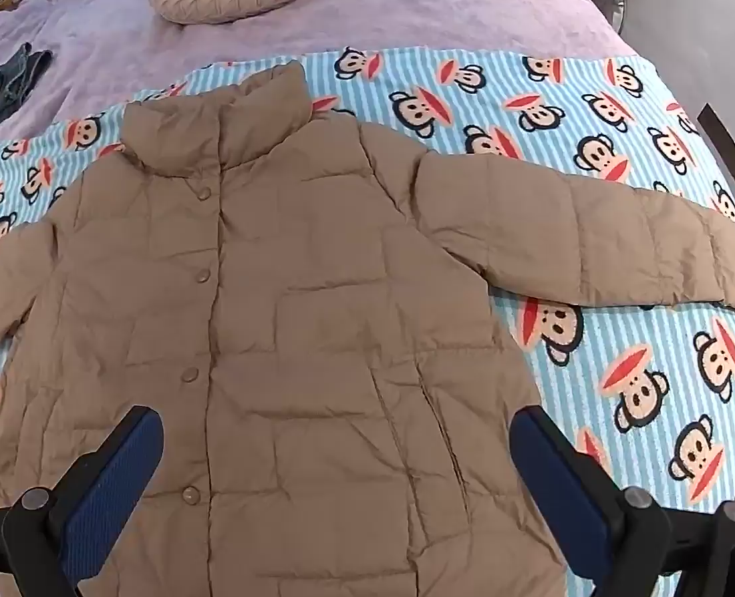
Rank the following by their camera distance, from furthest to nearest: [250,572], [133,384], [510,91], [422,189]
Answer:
1. [510,91]
2. [422,189]
3. [133,384]
4. [250,572]

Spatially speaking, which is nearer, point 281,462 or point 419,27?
point 281,462

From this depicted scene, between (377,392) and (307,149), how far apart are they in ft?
0.858

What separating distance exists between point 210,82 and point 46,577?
0.612 meters

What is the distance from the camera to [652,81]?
1.584ft

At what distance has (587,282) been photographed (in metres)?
0.357

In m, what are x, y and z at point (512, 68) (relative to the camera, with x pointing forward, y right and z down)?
(0.515, 0.223, -0.340)

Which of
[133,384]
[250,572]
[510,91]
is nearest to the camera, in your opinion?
[250,572]

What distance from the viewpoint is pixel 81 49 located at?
61.2cm

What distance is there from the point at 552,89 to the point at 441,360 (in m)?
0.435

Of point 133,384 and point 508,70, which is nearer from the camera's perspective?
point 133,384

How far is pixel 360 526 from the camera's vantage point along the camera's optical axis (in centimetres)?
27.1

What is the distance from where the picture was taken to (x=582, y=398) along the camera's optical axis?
1.103 ft

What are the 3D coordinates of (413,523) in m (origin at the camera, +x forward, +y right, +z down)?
(0.273, 0.038, 0.169)

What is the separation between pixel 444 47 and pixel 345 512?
62.1 cm

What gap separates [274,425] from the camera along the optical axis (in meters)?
0.306

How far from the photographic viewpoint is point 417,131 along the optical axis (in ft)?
1.526

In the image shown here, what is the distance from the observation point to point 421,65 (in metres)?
0.516

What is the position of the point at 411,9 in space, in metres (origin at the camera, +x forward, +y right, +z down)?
(0.587, 0.088, -0.506)

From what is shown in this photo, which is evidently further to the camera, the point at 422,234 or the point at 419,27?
the point at 419,27

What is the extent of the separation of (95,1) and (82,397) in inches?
45.56

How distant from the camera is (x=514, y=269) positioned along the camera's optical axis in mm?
360

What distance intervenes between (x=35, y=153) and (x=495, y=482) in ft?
2.519
